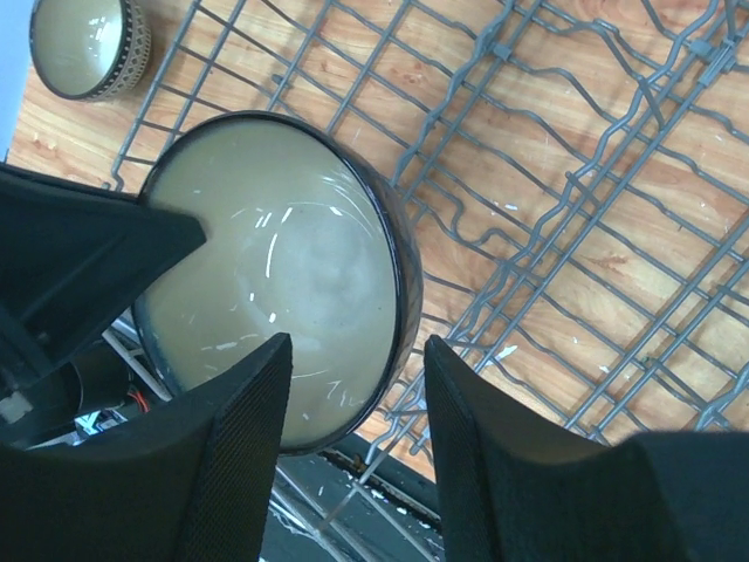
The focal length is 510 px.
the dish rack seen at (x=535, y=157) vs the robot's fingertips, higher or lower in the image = higher
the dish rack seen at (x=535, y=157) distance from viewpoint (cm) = 34
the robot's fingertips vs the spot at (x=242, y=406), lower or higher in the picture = higher
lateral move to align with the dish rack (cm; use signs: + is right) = +11
